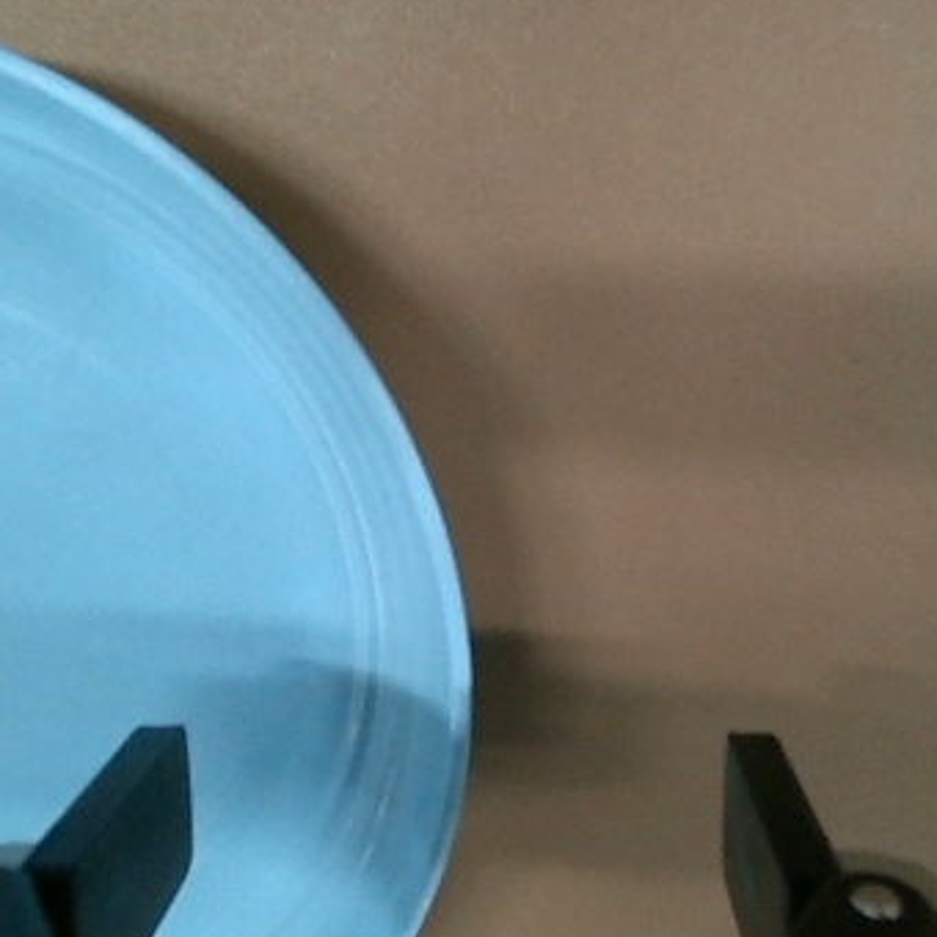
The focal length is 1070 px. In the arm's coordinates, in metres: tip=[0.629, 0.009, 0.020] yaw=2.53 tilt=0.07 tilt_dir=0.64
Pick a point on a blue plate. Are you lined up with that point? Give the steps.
Blue plate: at (28, 467)
Spot straight below the gripper: (465, 769)
Gap right in the picture ~ -0.069 m
Gap up in the picture ~ 0.046 m
Picture right, in the arm's axes = (cos(yaw), sin(yaw)) = (cos(2.53), sin(2.53)) = (-0.819, 0.574)
Picture up, in the arm's axes = (-sin(yaw), cos(yaw)) = (-0.574, -0.819)
Move = gap right * picture right + gap up * picture up = -0.069 * (-0.819, 0.574) + 0.046 * (-0.574, -0.819) = (0.030, -0.077) m
Target = tip + move = (0.629, 0.009) + (0.030, -0.077) = (0.659, -0.068) m
Length of the move = sqrt(0.030**2 + (-0.077)**2) = 0.083 m
Lined up (within 0.02 m)? 0.083 >= 0.02, so no
